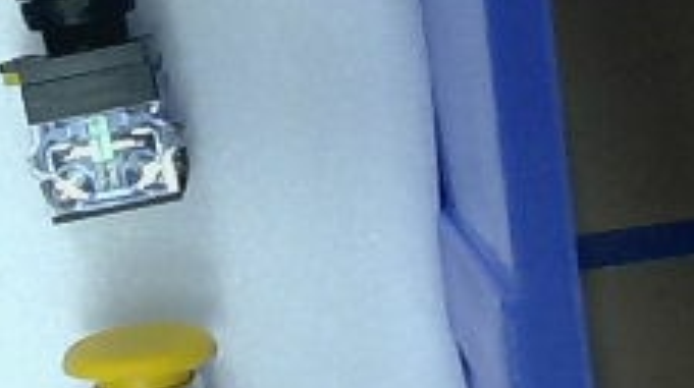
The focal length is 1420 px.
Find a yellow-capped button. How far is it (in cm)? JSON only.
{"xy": [136, 362], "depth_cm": 34.6}
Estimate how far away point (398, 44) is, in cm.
36.1
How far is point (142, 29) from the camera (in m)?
0.364
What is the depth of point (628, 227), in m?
0.395
